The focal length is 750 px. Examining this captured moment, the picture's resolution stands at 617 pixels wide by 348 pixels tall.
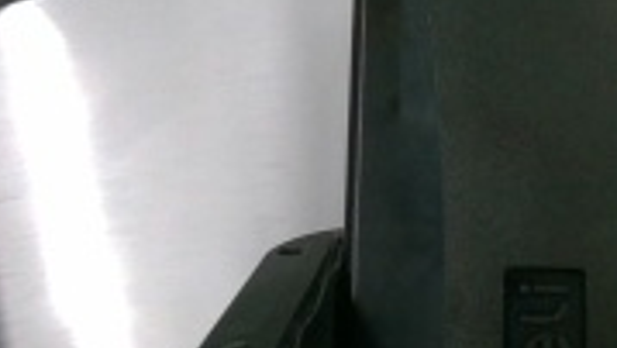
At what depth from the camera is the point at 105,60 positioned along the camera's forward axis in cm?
13.0

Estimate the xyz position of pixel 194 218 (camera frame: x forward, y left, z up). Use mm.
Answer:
(123, 17, -7)

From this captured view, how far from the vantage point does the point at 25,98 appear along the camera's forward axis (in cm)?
13.0

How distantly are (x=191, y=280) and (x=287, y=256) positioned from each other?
0.037m

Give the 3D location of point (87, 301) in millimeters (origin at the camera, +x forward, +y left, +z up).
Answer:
(123, 33, -20)

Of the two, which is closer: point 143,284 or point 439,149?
point 439,149

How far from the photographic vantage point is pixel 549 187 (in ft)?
0.254

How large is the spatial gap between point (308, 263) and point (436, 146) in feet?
0.064

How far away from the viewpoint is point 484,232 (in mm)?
78

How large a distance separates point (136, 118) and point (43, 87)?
0.015 m

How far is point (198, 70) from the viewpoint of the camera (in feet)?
0.420

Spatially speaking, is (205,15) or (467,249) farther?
(205,15)

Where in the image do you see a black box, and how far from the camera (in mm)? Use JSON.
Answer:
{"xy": [535, 249], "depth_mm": 77}

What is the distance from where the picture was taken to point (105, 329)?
0.122 metres

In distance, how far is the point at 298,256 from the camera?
8.8 centimetres

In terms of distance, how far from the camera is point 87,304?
0.402ft
